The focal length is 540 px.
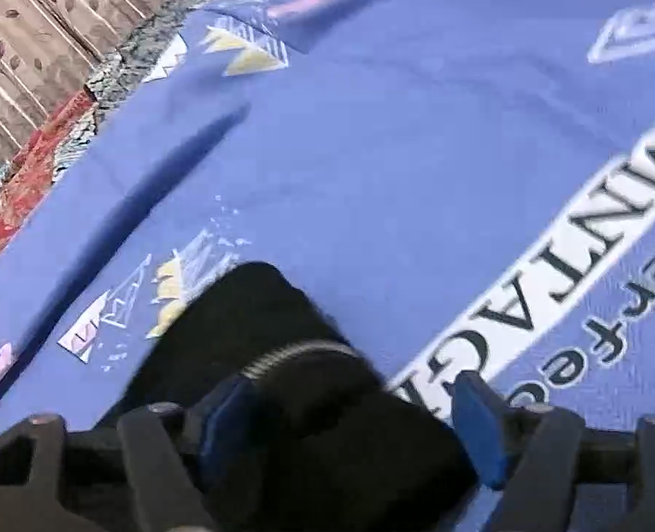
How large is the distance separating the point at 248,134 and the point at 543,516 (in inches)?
19.34

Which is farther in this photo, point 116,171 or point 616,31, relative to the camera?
point 116,171

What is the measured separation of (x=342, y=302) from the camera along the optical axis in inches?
9.69

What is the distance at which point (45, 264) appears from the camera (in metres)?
0.598

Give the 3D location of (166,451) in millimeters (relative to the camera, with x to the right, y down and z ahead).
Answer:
(-25, 29, 79)

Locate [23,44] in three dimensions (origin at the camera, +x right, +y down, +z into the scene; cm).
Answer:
(-75.9, -54.4, 113.4)

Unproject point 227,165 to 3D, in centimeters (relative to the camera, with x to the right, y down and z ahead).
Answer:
(-9.3, -9.3, 49.9)

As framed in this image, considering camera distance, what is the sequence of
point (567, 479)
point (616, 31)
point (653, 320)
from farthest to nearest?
point (616, 31) → point (653, 320) → point (567, 479)

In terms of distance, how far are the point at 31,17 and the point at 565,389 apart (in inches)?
55.45

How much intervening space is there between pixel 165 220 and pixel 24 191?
327mm

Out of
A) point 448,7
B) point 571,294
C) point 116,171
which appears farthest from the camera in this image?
point 116,171

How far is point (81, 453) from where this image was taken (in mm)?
81

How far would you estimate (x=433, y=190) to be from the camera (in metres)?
0.256

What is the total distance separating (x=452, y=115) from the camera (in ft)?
0.946

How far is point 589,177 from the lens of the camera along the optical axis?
194mm

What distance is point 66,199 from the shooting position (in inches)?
24.89

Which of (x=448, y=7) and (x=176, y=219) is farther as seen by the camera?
(x=176, y=219)

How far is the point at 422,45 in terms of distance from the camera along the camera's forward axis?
37.7 cm

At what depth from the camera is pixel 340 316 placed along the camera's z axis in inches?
9.49

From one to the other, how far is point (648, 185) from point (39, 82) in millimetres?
1391

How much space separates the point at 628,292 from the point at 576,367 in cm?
3.0

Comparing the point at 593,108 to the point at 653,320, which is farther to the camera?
the point at 593,108

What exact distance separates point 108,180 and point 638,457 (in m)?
0.626
